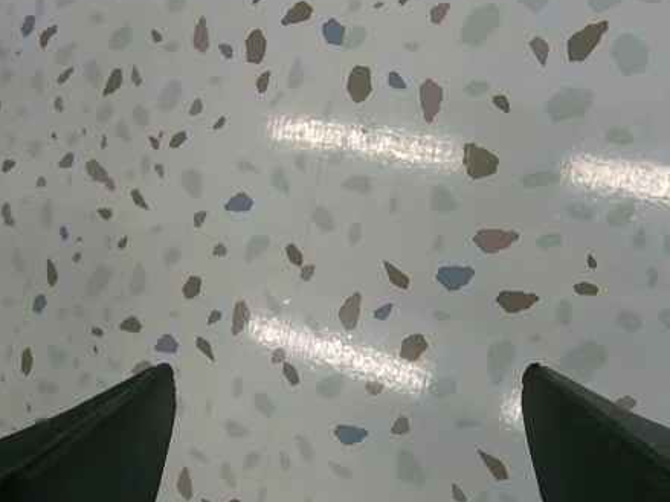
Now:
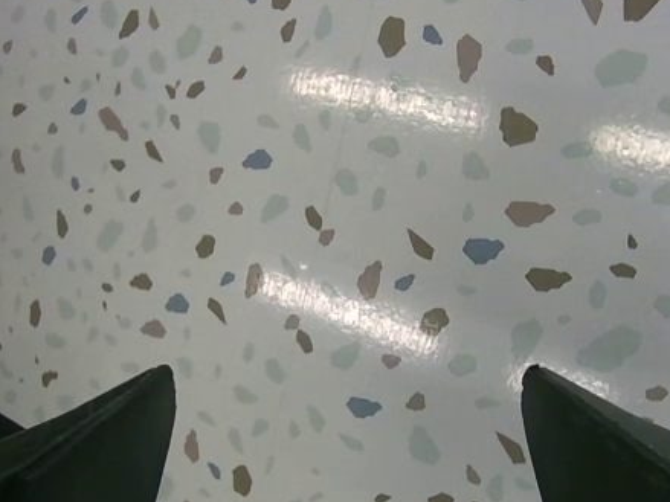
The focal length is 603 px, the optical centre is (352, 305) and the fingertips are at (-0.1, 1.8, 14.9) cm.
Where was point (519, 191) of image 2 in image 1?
[485, 220]
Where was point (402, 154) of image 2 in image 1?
[374, 191]
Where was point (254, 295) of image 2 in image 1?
[240, 331]
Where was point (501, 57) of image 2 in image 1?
[460, 98]
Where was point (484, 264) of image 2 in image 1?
[457, 290]
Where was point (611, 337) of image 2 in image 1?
[579, 352]
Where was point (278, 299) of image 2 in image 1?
[264, 334]
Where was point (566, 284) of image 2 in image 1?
[535, 304]
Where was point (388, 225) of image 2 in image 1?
[365, 258]
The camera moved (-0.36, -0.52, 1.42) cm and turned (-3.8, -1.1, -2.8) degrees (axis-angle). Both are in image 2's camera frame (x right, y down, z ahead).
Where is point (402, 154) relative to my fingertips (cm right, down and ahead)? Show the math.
Match in image 1: (374, 191)
Lens distortion: small
Corrected for the turn = (374, 191) rotated by (3.8, 1.1, 2.8) degrees = (393, 150)
Parallax in x = 393 - 402 = -9 px, too small to triangulate
Depth: about 29.3 cm
Right of the camera = (x - centre x) * depth / focal length = (402 - 352) * 29.3 / 603 = 2.4 cm
Down from the camera = (y - centre y) * depth / focal length = (154 - 305) * 29.3 / 603 = -7.3 cm
From the fingertips = (right, down, depth) - fingertips = (2.4, -7.3, 29.3) - (-0.1, 1.8, 14.9) = (2.5, -9.1, 14.4) cm
Between the fingers? no
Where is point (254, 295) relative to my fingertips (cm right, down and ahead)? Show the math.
Match in image 1: (240, 331)
Lens distortion: small
Corrected for the turn = (240, 331) rotated by (3.8, 1.1, 2.8) degrees = (252, 286)
Parallax in y = 286 - 295 = -9 px, too small to triangulate
Depth: about 34.1 cm
Right of the camera = (x - centre x) * depth / focal length = (254 - 352) * 34.1 / 603 = -5.5 cm
Down from the camera = (y - centre y) * depth / focal length = (295 - 305) * 34.1 / 603 = -0.6 cm
From the fingertips = (right, down, depth) - fingertips = (-5.5, -0.6, 34.1) - (-0.1, 1.8, 14.9) = (-5.4, -2.4, 19.2) cm
Between the fingers? no
